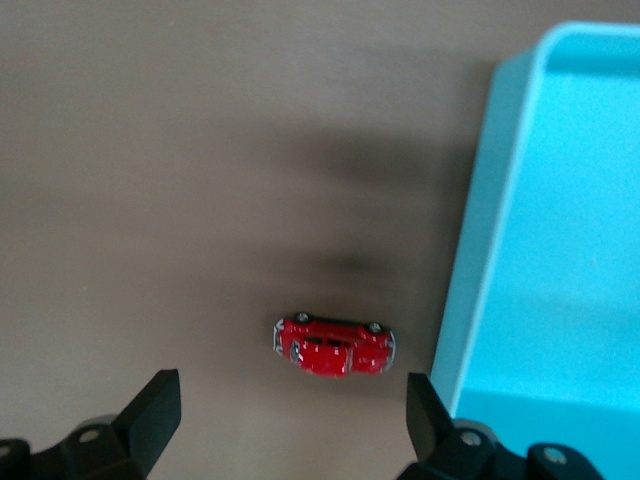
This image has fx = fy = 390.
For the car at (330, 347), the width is 5.2 centimetres.
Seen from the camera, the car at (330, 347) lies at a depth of 34.7 centimetres.
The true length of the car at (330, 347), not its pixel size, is 11.6 centimetres.
